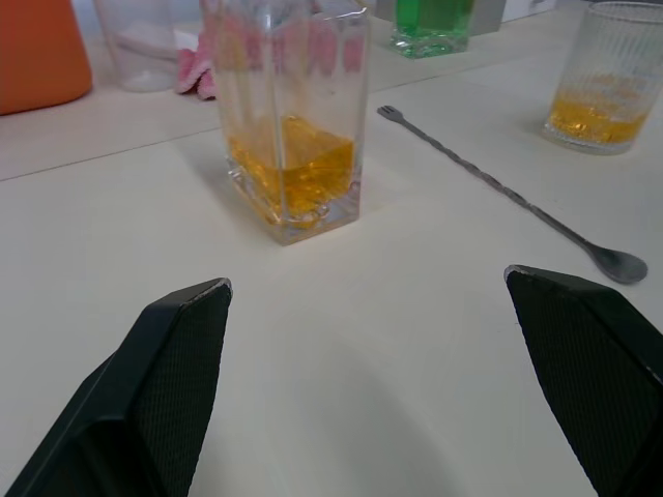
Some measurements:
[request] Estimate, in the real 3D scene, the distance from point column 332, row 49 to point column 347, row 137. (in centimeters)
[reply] Approximately 4.5 centimeters
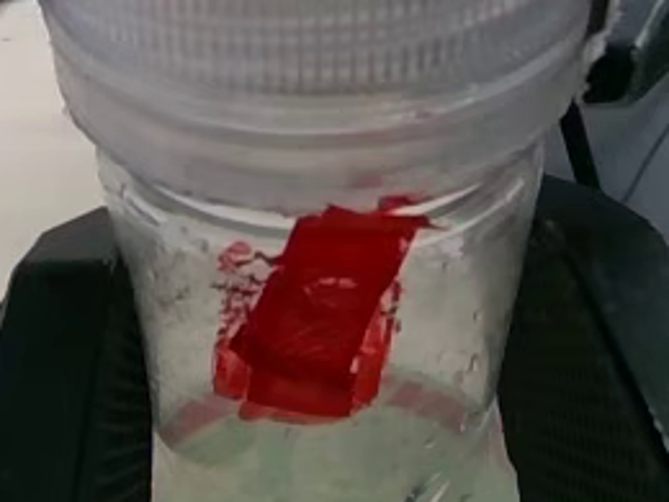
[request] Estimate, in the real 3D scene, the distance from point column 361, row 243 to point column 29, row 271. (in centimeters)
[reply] Approximately 2.5 centimeters
